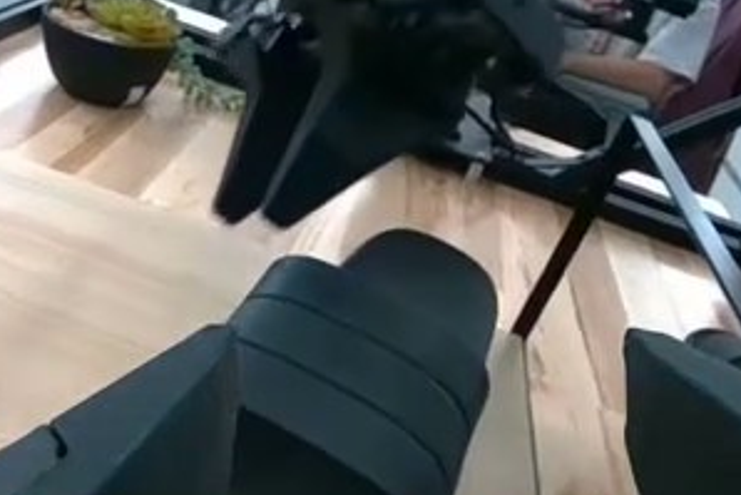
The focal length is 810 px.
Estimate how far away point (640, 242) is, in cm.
75.9
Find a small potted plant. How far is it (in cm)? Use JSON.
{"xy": [108, 26], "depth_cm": 60.1}
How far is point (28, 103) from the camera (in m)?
0.59
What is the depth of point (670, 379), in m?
0.09
